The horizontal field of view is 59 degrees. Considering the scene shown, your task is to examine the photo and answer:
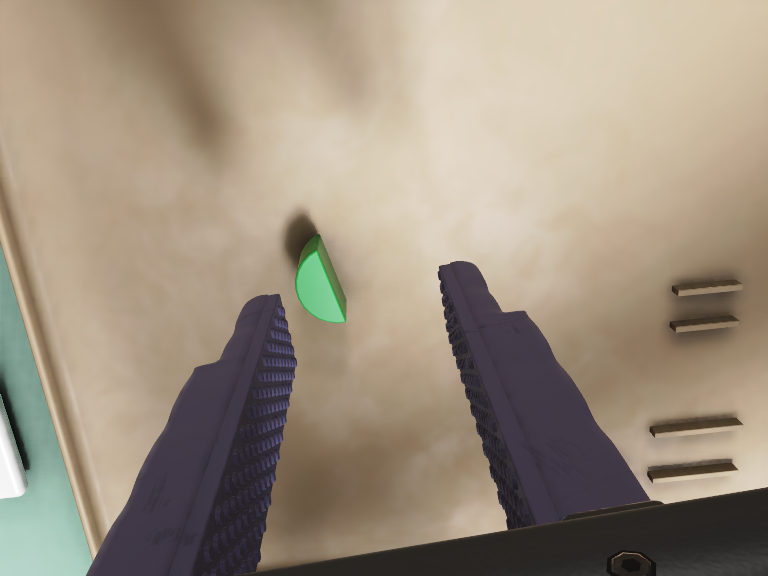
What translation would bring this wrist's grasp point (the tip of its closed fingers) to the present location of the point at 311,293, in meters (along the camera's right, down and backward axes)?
(-0.024, -0.006, -0.074)

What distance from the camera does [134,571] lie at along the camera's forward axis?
0.096m

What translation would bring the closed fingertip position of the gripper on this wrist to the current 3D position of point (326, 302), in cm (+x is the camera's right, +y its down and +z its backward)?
(-1.8, -0.2, -7.6)

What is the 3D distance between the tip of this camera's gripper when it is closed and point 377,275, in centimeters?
10.1

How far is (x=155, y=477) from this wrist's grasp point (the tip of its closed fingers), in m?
0.099

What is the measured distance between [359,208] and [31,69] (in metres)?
0.142

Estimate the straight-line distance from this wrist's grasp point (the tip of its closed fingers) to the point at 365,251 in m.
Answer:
0.099

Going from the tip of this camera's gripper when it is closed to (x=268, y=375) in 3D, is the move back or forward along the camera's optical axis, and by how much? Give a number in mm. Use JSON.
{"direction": "back", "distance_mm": 42}

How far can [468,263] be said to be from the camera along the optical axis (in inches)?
7.84

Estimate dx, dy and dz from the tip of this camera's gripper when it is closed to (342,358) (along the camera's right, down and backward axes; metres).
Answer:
(-0.014, 0.025, -0.113)

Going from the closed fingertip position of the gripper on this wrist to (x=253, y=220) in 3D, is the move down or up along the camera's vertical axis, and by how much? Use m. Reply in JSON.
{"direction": "up", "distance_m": 0.038}

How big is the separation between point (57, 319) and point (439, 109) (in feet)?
0.633

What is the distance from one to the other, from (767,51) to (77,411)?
0.344m

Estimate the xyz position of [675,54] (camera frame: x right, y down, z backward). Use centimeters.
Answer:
(12.0, -9.6, -28.2)

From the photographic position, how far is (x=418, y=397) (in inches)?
13.00

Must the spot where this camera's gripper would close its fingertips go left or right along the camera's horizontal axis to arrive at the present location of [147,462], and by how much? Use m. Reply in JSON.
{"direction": "left", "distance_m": 0.037}

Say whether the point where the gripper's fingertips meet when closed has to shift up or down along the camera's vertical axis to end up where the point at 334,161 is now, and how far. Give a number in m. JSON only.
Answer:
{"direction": "up", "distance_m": 0.062}

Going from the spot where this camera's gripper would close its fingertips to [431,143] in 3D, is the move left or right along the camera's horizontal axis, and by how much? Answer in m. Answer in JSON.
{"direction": "right", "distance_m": 0.026}

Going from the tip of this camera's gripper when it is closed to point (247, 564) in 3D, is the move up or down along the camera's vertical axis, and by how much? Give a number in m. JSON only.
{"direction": "down", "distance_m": 0.040}

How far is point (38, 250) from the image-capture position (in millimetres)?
297
